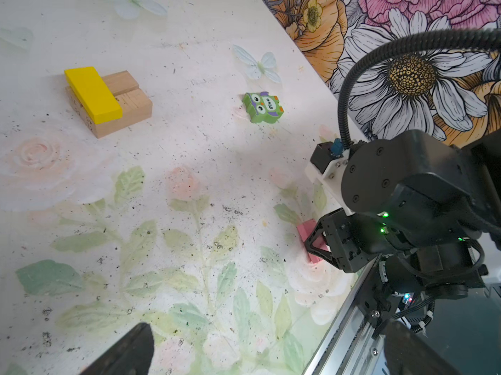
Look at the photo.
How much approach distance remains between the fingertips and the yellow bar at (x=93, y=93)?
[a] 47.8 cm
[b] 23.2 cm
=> b
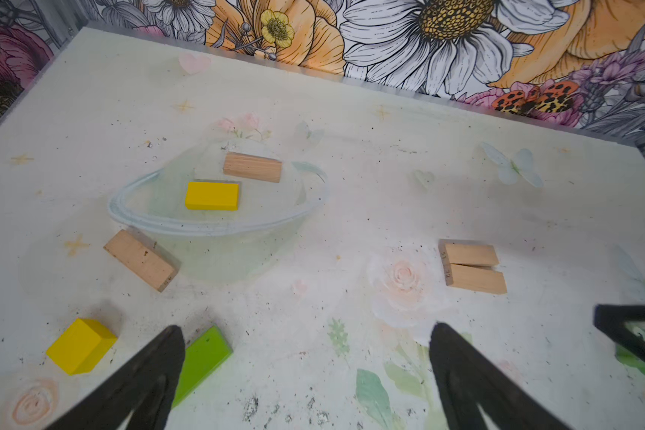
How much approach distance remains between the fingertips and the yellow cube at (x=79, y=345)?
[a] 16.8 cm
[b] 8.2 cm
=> b
